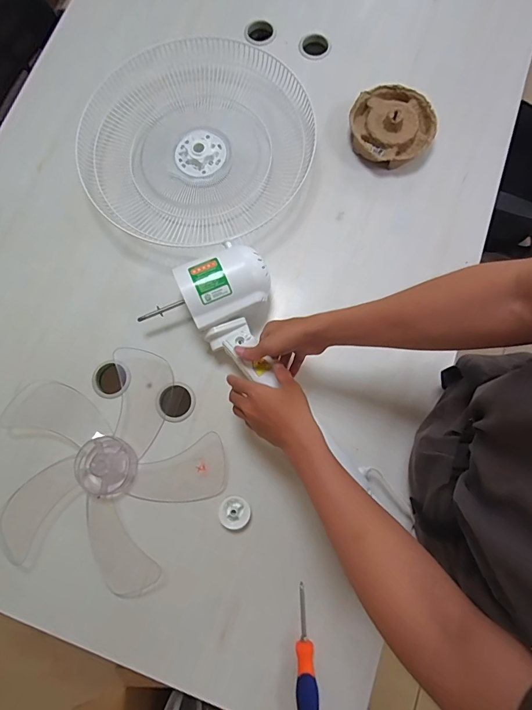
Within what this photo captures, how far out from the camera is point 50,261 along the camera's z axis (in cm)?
73.1

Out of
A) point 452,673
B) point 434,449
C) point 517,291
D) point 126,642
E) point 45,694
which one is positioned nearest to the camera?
point 452,673

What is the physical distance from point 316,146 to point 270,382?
0.460m

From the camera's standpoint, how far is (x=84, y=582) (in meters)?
0.603

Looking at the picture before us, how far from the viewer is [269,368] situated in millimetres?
602

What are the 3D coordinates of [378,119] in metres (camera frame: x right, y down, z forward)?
(0.216, -0.452, 0.742)

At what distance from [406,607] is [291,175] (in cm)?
69.0

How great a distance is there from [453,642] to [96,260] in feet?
2.451

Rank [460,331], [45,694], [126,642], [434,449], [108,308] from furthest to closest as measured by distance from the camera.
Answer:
[45,694] > [108,308] > [126,642] > [434,449] > [460,331]

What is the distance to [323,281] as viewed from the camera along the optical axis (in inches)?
28.45

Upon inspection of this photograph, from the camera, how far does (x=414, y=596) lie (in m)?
0.330

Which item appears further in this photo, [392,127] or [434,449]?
[392,127]

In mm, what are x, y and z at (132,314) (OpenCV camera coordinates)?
(-242, -73, 699)

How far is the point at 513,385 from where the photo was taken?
359mm

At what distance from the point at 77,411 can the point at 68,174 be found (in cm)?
48.1

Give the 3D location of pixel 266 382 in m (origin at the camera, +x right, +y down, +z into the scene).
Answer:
(0.001, 0.041, 0.587)

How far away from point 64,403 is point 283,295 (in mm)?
430

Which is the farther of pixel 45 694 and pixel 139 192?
pixel 45 694

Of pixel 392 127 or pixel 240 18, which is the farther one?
pixel 240 18

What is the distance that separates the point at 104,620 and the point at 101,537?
0.118 m

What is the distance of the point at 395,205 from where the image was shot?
739 mm

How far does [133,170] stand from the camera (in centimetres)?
73.1

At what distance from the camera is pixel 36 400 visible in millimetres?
658
